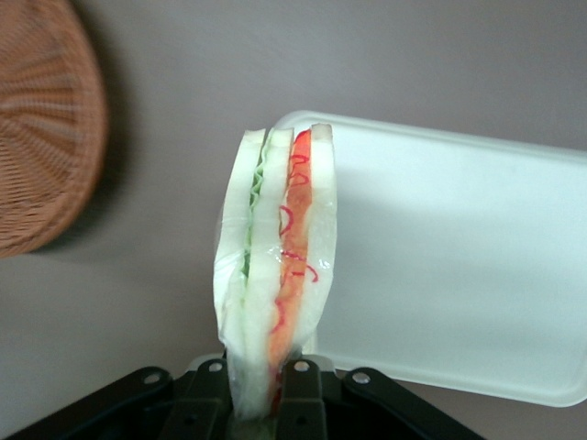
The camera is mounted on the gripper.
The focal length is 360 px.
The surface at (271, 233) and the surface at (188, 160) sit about 0.241 m from each other.
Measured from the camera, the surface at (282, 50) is 0.326 m away.
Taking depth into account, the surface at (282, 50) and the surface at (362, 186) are 0.147 m apart.
